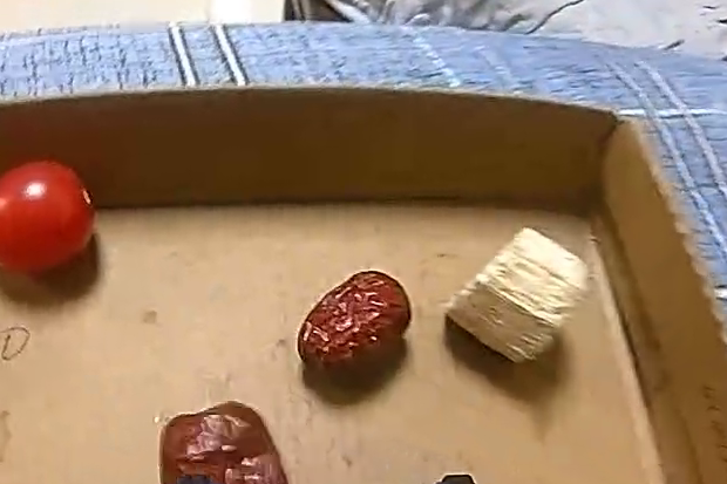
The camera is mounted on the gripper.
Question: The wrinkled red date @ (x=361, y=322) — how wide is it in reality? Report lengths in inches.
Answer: approx. 0.8 inches

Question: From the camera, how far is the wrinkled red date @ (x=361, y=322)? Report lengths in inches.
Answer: approx. 6.5 inches

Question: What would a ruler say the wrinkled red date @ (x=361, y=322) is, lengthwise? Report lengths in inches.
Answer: approx. 1.1 inches

